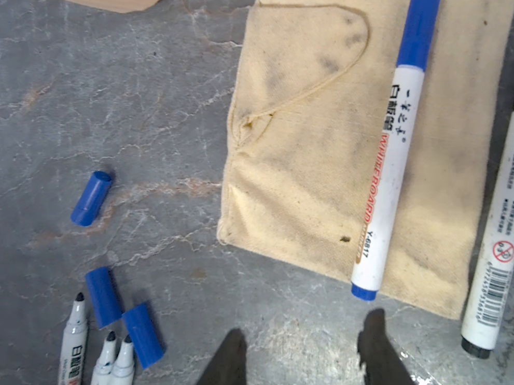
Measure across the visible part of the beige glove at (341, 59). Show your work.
Real size ≈ 13.0 cm
Edges: (243, 43), (497, 85)
Size in pixels = sqrt((497 - 243)^2 + (85 - 43)^2) = 257 px
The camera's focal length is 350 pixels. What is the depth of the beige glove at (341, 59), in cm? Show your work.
Depth = focal length * real size / size in pixels = 350 * 13.0 / 257 = 17.7 cm
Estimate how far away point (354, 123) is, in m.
0.181
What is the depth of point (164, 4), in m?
0.228
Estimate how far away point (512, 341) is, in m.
0.158
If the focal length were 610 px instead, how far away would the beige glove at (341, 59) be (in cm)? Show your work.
Depth = focal length * real size / size in pixels = 610 * 13.0 / 257 = 30.9 cm
